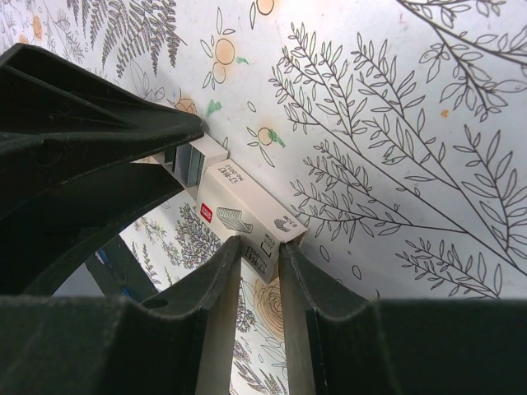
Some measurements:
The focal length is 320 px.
- the small white staple box at 235,206 left or right of hand: left
- TCP to the small white staple box at 235,206 along tool axis: 1 centimeter
